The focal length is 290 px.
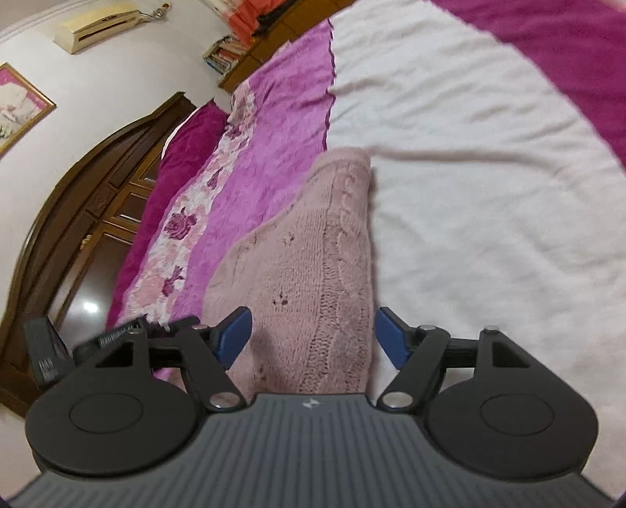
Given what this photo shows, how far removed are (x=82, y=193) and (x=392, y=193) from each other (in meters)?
1.48

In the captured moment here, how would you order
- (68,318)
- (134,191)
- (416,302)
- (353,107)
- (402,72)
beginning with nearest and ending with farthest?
(416,302) < (402,72) < (353,107) < (68,318) < (134,191)

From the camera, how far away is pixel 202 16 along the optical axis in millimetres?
1995

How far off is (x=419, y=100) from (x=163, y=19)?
10.244ft

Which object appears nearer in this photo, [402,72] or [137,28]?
[402,72]

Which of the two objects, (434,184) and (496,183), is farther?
(434,184)

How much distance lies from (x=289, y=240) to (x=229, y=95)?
2563 mm

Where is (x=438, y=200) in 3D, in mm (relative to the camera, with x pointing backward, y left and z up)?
(-203, -95, 33)

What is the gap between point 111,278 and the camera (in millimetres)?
987

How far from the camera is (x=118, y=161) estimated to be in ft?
4.25

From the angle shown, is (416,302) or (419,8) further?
(419,8)

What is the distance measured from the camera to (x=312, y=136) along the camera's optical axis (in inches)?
19.12

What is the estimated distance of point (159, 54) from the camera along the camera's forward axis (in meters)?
1.85

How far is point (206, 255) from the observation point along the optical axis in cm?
57.2

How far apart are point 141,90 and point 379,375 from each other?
7.379ft

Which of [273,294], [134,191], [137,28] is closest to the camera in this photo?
[273,294]

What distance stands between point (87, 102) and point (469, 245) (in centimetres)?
205.3

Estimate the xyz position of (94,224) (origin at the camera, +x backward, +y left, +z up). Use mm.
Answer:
(-1102, 1023, 91)

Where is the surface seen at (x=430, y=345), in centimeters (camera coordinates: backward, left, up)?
(-8.2, -3.7, -3.2)

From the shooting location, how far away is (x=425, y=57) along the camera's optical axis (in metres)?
0.32

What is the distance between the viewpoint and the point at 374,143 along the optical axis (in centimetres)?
30.7

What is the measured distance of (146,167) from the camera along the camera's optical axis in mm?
1352

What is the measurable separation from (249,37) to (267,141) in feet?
6.52
